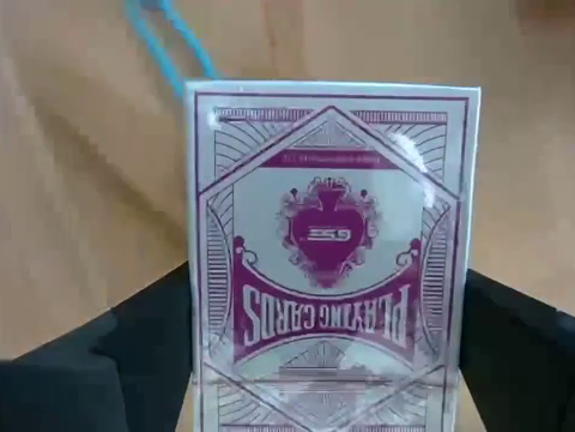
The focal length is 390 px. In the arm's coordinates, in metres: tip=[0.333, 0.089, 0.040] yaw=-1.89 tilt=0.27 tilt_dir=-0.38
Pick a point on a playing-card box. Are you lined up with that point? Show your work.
Playing-card box: at (333, 228)
Spot straight below the gripper: (335, 283)
Error right in the image ≈ -0.003 m
Error up in the image ≈ 0.018 m
Image right, in the arm's axes = (cos(yaw), sin(yaw)) = (cos(-1.89), sin(-1.89)) = (-0.314, -0.949)
Image up, in the arm's axes = (-sin(yaw), cos(yaw)) = (0.949, -0.314)
Move = error right * image right + error up * image up = -0.003 * (-0.314, -0.949) + 0.018 * (0.949, -0.314) = (0.018, -0.003) m
Goal = tip + move = (0.333, 0.089) + (0.018, -0.003) = (0.351, 0.086) m
Length of the move = sqrt(0.018^2 + (-0.003)^2) = 0.018 m
Lined up (within 0.02 m)? 0.018 < 0.02, so yes
